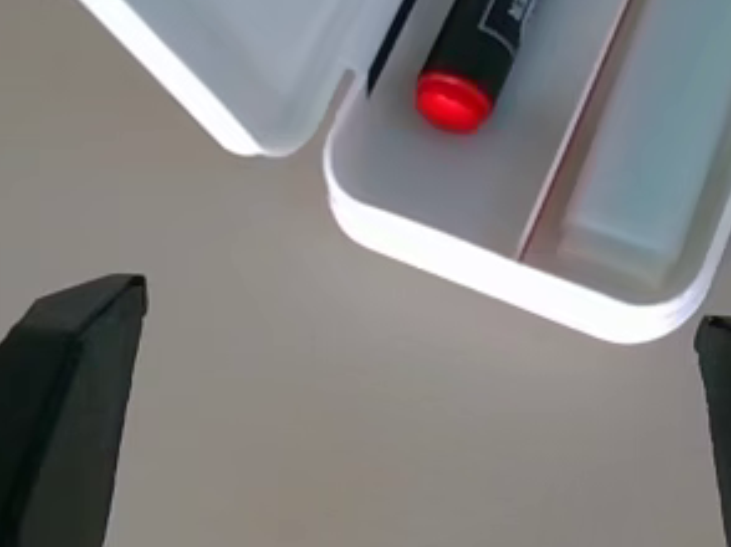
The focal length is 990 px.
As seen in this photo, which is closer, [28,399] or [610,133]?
[28,399]

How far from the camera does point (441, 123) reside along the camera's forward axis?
0.730 ft

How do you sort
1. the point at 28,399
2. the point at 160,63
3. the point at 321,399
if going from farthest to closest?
1. the point at 321,399
2. the point at 160,63
3. the point at 28,399

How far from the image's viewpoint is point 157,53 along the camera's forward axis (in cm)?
17.5

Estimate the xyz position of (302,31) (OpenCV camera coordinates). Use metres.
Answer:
(-0.014, -0.052, 0.211)

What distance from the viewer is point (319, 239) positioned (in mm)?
223

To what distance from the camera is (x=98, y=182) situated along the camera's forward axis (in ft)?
0.771

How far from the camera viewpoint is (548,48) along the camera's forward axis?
23.2 centimetres

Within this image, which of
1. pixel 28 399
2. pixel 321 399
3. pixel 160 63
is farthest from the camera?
pixel 321 399

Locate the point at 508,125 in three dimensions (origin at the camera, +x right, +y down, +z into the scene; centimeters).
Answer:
(3.2, -3.4, 22.5)

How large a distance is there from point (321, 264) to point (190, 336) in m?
0.033

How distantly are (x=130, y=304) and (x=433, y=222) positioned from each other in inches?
4.52

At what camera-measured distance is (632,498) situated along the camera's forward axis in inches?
7.69

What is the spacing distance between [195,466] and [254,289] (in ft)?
0.135

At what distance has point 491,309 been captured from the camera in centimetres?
21.4

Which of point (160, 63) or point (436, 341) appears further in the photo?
point (436, 341)

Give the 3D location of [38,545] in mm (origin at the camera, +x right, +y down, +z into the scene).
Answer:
(-27, 22, 79)

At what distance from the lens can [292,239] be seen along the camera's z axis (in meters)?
0.224

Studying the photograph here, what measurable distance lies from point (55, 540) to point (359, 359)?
0.431ft

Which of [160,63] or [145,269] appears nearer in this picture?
[160,63]

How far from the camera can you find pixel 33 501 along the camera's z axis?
0.078 m

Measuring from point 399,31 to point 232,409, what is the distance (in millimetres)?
96

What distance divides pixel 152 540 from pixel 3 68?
0.127 metres
